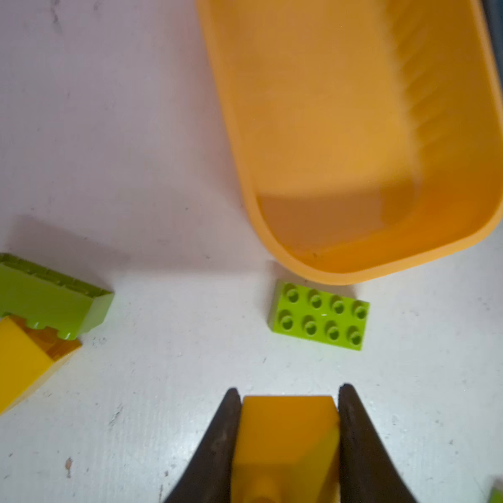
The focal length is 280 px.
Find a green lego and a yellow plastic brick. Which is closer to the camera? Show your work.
Green lego: pixel (313, 315), depth ~ 18.5 cm
Yellow plastic brick: pixel (288, 437), depth ~ 7.1 cm
Comparison: 7.1 < 18.5
Answer: yellow plastic brick
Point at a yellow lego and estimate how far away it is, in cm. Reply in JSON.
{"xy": [11, 360], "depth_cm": 13.9}
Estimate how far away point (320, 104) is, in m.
0.211
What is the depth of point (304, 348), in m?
0.202
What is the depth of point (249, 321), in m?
0.195
